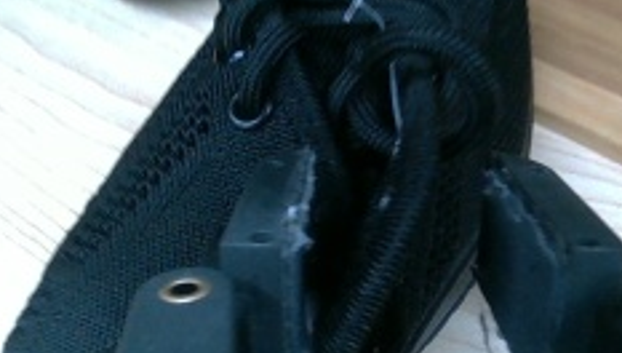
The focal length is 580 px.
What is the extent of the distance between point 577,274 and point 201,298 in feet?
0.156

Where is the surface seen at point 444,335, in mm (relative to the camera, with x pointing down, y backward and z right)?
(48, -174, 41)

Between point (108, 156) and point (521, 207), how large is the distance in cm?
17.1

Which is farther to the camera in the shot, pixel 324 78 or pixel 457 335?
pixel 457 335

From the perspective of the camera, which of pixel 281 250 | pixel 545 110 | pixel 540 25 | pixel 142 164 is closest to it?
pixel 281 250

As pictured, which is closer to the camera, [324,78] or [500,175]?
[500,175]

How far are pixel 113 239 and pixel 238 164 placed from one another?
3.1 cm

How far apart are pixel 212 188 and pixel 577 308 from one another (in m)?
0.076

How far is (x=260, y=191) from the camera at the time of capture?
8.9cm

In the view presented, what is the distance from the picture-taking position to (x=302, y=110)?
12.3cm

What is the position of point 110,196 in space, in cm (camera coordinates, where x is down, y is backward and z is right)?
(0.5, -13.4, -4.5)

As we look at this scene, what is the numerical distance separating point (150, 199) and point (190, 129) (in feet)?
0.061

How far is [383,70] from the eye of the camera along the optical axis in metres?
0.122

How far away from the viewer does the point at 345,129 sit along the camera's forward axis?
123 millimetres

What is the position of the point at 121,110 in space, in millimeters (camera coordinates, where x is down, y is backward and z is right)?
(-25, -229, -72)

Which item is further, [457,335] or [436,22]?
[457,335]

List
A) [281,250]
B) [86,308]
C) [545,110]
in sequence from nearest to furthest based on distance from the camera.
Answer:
1. [281,250]
2. [86,308]
3. [545,110]

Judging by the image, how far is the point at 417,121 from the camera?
10.9cm

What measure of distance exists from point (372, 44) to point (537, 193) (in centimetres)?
5.3

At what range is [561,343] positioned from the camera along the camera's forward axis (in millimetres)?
75

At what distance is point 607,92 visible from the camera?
20.4 centimetres

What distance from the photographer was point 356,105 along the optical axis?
0.404 feet

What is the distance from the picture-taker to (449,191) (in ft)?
0.408
